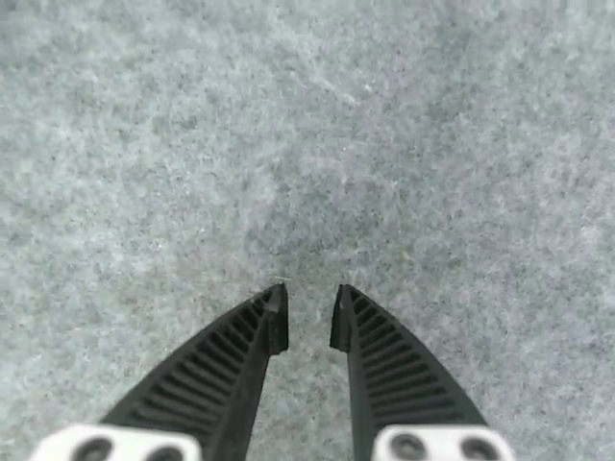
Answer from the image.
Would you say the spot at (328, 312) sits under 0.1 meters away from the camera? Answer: No
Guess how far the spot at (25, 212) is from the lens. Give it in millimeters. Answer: 144 millimeters
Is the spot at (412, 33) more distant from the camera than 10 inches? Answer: No
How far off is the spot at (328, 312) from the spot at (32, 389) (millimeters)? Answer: 99 millimeters
